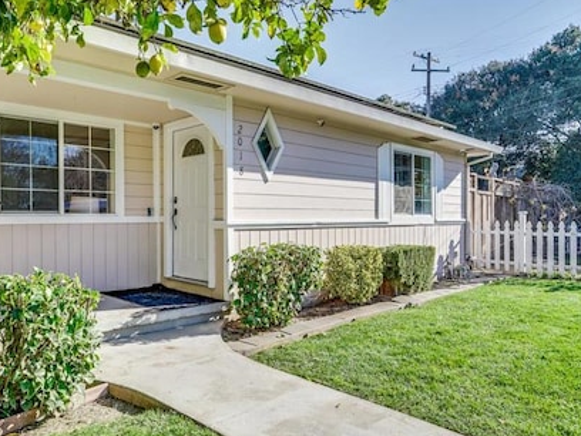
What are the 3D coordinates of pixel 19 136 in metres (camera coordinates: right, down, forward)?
(-3.36, -1.02, 5.26)

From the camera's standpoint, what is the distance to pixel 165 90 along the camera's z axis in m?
5.08

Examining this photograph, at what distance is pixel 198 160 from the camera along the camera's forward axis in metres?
6.18

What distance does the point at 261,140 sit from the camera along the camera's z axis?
20.0ft

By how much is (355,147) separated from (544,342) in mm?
4021

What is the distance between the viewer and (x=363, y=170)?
7943mm

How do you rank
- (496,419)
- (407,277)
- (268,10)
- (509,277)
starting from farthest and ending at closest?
(509,277) → (407,277) → (496,419) → (268,10)

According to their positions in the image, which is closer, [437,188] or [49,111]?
[49,111]

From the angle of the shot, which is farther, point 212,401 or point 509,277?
point 509,277

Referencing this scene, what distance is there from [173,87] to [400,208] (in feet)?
17.2

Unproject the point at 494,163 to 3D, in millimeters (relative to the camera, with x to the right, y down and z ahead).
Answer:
(10115, -2767, 24466)

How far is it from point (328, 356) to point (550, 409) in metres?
1.67

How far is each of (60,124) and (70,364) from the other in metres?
3.83

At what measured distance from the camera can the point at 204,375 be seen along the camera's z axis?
11.7ft

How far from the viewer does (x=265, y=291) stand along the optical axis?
16.4 feet

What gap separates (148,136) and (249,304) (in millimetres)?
3170

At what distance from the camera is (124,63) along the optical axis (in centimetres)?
435

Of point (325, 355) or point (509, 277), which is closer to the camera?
point (325, 355)

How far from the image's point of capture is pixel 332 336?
4.92 m

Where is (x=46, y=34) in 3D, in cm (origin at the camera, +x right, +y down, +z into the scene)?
(-116, -87, 203)

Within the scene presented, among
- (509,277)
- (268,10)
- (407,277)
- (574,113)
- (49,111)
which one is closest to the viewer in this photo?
(268,10)

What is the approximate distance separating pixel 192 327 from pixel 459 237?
7.36 metres

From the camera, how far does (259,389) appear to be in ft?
11.1
